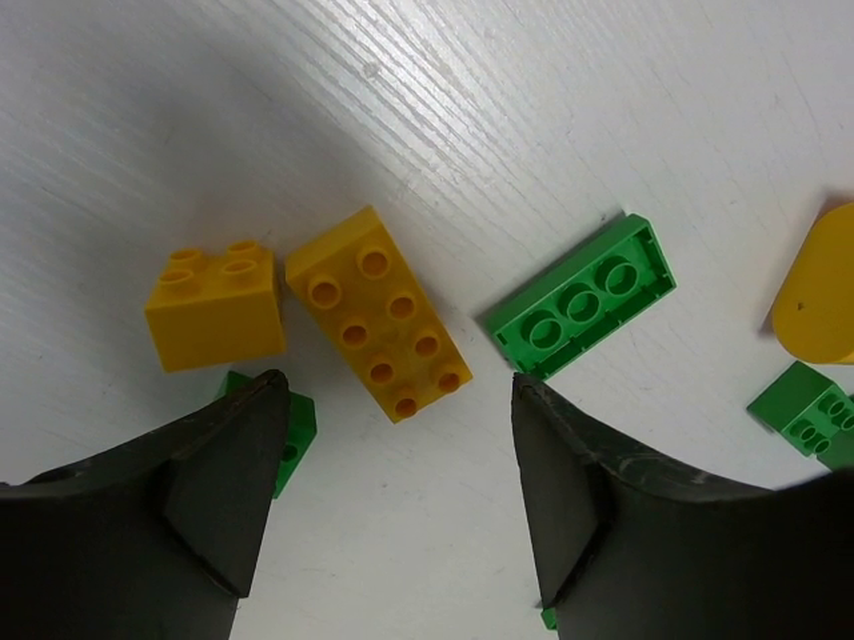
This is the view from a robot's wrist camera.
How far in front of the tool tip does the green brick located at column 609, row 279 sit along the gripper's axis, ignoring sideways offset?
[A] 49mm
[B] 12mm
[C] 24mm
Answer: A
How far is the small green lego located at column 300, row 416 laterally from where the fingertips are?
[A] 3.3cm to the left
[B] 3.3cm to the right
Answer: A
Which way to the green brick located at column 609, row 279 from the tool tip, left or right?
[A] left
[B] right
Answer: B
